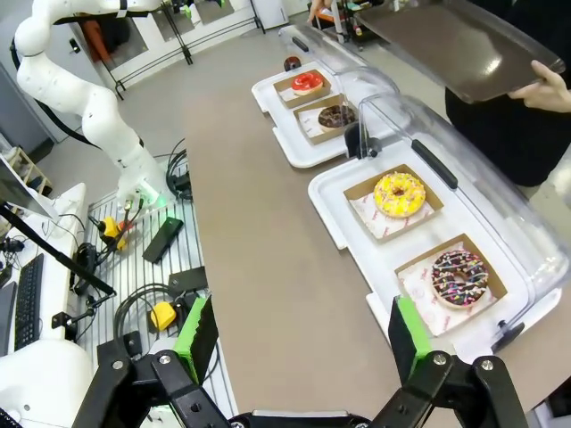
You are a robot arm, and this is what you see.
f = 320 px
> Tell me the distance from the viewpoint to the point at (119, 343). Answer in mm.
~709mm
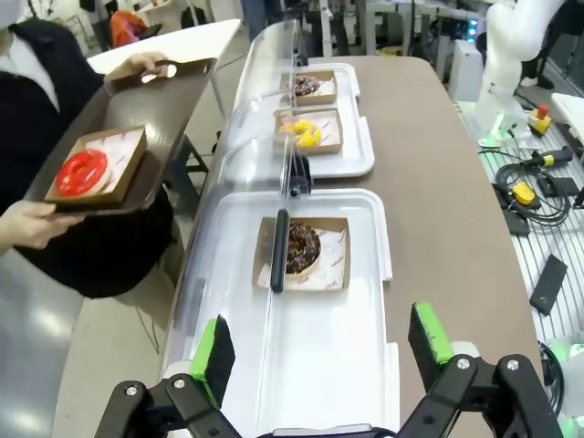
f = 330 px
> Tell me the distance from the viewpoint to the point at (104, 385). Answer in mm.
~1250mm
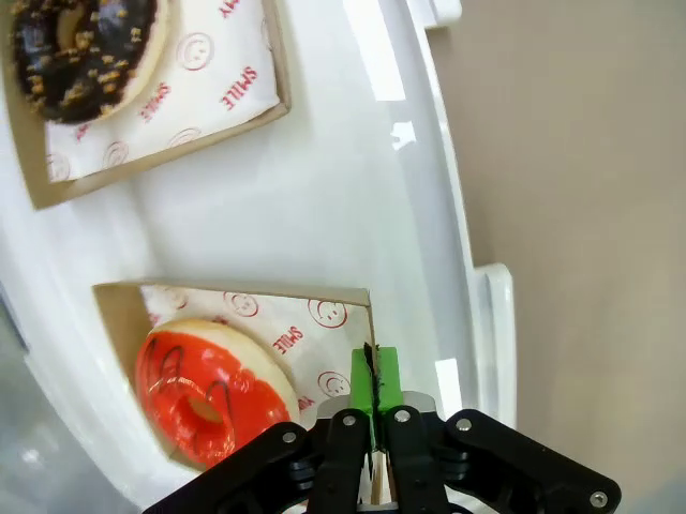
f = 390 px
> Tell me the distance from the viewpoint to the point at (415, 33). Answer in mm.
~128mm
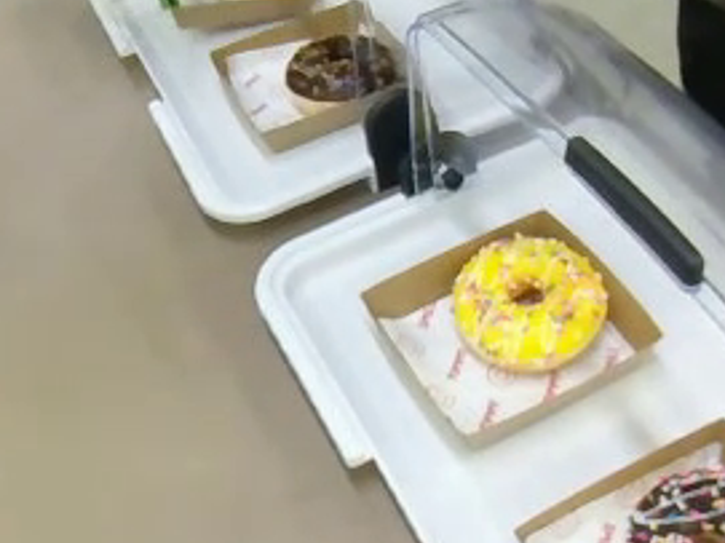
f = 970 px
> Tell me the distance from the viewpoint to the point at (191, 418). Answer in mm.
~609mm
